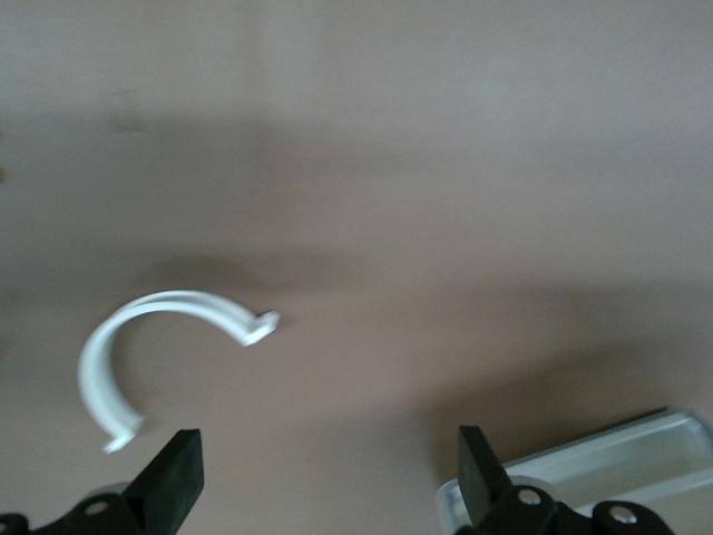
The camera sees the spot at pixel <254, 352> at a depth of 39cm.
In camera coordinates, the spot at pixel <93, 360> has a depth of 37cm.
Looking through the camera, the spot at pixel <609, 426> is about 46cm away.
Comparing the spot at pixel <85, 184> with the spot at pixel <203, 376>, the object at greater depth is the spot at pixel <203, 376>.
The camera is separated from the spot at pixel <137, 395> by 40cm.
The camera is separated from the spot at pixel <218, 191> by 34cm.
